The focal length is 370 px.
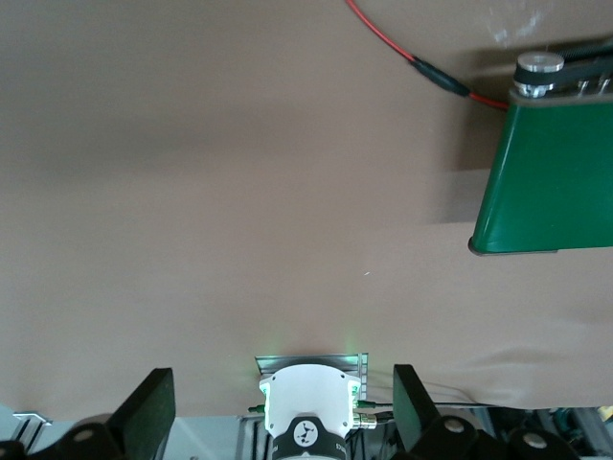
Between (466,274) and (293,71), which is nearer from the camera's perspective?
(293,71)

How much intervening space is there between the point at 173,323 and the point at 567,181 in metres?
0.532

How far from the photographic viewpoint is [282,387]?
62.8 cm

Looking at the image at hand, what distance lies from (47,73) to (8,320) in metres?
0.444

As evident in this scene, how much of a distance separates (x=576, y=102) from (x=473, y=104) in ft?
0.280

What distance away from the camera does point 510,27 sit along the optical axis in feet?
0.939

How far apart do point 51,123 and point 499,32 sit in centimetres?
39.8

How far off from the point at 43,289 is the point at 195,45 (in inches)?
16.69

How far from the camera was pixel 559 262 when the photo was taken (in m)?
0.472

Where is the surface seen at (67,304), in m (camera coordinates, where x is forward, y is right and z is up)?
(0.538, -0.354, -0.102)

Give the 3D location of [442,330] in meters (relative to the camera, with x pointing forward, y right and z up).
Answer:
(0.580, 0.208, -0.150)

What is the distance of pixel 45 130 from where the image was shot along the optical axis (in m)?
0.348

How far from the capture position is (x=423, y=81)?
1.036ft

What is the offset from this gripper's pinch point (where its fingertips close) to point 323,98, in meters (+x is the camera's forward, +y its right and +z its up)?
(0.162, 0.022, 0.182)

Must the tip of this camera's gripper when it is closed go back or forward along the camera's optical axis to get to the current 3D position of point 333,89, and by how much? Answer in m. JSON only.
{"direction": "forward", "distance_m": 0.156}

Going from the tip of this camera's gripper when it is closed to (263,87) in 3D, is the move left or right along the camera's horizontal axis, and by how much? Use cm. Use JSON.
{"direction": "left", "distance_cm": 2.9}

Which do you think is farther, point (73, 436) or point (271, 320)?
point (271, 320)

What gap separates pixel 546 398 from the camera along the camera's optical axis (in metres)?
0.753

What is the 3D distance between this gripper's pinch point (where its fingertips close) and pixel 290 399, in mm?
494

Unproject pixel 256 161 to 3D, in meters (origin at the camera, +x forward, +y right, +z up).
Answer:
(0.371, -0.053, 0.073)

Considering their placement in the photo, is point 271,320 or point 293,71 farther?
point 271,320

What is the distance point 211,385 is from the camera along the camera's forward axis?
0.719 metres

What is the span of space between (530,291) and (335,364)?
33.5 cm

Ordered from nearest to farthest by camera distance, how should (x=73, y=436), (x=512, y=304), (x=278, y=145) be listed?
(x=73, y=436)
(x=278, y=145)
(x=512, y=304)

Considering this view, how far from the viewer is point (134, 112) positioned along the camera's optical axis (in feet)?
1.100

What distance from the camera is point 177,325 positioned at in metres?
0.575

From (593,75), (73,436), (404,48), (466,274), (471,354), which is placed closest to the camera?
(73,436)
